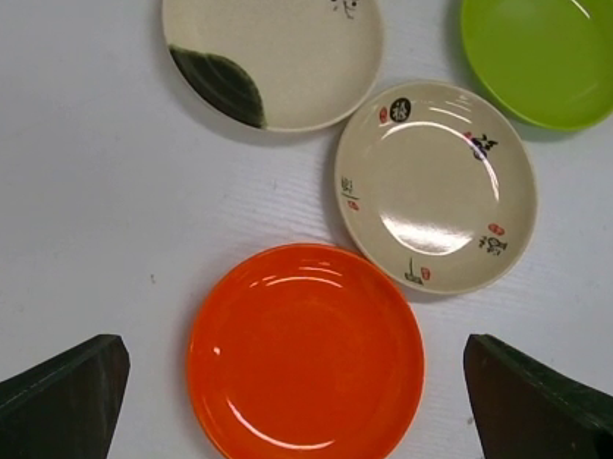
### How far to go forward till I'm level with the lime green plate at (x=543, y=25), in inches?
13.8 inches.

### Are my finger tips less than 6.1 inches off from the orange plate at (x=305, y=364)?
no

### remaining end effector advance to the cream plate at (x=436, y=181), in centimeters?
Still 22.8 centimeters.

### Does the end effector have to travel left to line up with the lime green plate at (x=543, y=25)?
no

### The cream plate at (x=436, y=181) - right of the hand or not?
yes

